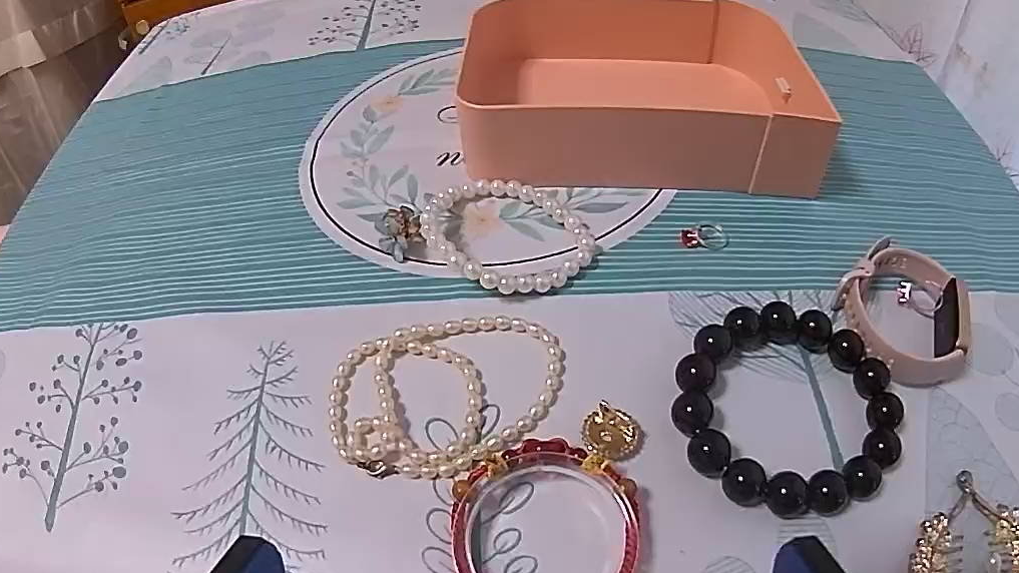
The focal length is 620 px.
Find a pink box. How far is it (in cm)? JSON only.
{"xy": [572, 86], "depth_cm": 33.5}
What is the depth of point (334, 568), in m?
0.190
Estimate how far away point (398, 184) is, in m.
0.292
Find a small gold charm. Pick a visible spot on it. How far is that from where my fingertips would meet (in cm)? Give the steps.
Where the fingertips would meet: at (530, 517), depth ≈ 13.1 cm
Small gold charm: at (610, 430), depth ≈ 21.1 cm
Forward = object depth - fingertip depth = 21.1 - 13.1 = 8.0 cm
Right of the fingertips ≈ 2.8 cm
Down from the fingertips ≈ -1.0 cm
Distance = √(forward² + right² + down²) = √(8.0² + 2.8² + (-1.0)²) = 8.5 cm
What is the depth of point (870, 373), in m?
0.212
